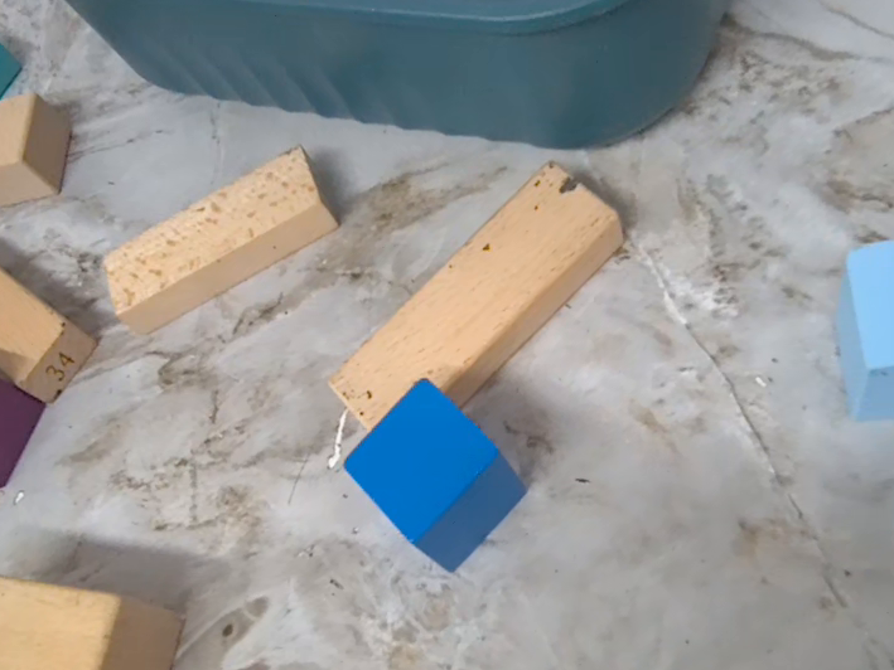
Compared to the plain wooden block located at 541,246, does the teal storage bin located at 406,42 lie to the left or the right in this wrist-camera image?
Left
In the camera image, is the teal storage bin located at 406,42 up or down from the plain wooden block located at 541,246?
Up
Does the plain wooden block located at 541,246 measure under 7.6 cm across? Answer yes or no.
Yes
